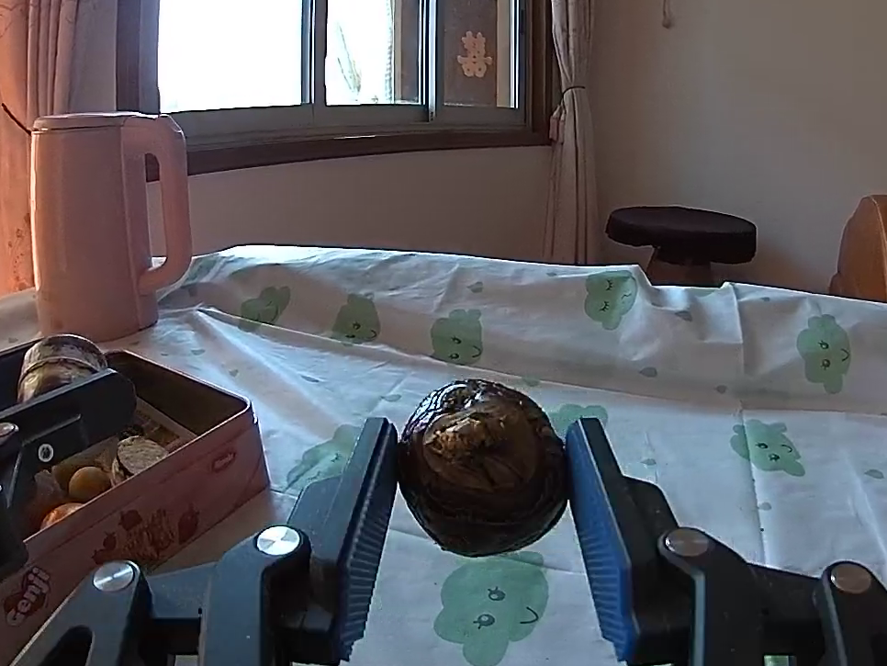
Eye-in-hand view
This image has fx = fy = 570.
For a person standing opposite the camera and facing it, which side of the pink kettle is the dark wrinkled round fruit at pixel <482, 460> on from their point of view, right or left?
left
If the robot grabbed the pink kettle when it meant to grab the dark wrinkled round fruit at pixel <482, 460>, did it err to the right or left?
left
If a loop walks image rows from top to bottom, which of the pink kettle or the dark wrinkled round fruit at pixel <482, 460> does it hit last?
the dark wrinkled round fruit
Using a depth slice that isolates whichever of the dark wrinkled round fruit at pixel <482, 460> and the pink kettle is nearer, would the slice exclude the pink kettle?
yes
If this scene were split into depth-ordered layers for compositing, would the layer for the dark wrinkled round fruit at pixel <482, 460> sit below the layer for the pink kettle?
no
